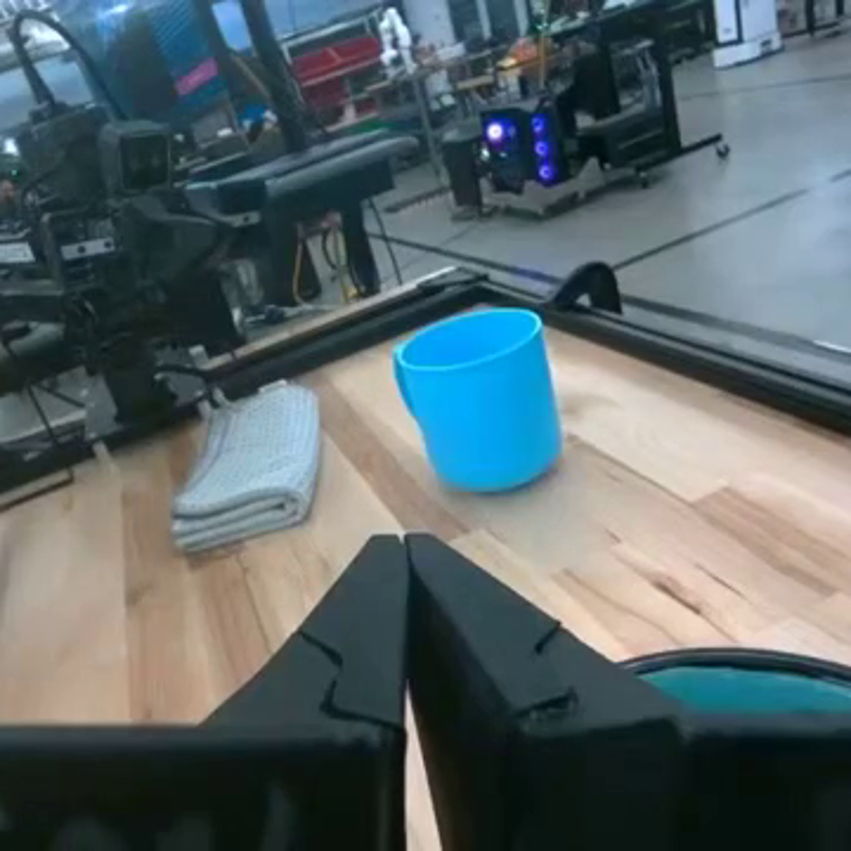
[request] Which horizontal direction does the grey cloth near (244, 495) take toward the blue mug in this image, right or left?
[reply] right
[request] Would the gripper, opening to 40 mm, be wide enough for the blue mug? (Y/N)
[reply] N
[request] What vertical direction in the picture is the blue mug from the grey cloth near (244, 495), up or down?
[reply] up
